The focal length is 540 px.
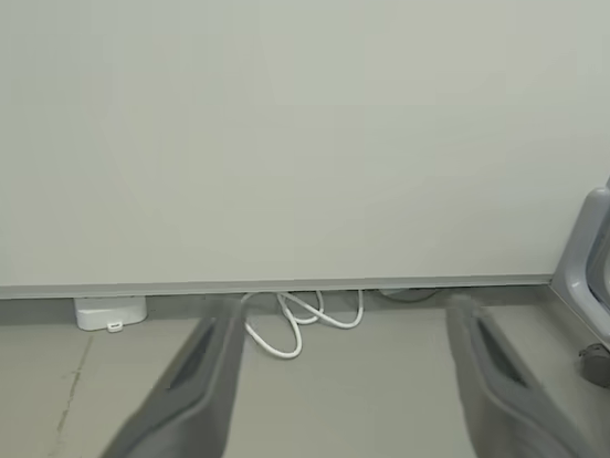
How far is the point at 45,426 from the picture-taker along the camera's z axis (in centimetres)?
63.7

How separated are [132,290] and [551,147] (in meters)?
0.613

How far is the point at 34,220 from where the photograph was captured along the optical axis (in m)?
0.688

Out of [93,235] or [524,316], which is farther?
[524,316]

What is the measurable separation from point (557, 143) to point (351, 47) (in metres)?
0.328

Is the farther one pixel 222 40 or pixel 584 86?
pixel 584 86

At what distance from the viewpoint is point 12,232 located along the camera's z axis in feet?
2.271

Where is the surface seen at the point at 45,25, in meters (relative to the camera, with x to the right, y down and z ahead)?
(-0.257, -0.202, 0.583)

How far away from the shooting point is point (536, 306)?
91.1 centimetres

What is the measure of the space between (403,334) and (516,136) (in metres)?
0.336

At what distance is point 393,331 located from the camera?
0.830 meters

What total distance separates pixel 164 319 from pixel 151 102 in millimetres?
330

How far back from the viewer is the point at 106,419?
648 mm

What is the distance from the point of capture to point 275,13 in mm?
605

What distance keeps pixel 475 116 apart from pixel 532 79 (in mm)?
84

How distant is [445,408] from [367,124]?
0.390 m

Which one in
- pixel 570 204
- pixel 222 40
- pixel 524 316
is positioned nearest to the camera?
pixel 222 40

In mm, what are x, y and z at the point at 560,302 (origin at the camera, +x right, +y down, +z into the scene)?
(462, 131, 924)

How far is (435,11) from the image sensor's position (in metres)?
0.623

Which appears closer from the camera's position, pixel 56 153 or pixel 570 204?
pixel 56 153

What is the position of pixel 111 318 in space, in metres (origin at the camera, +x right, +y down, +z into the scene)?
(-0.271, 0.127, 0.785)

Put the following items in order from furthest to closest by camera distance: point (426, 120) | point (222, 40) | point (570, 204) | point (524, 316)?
point (524, 316) > point (570, 204) > point (426, 120) > point (222, 40)

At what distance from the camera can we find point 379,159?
710mm
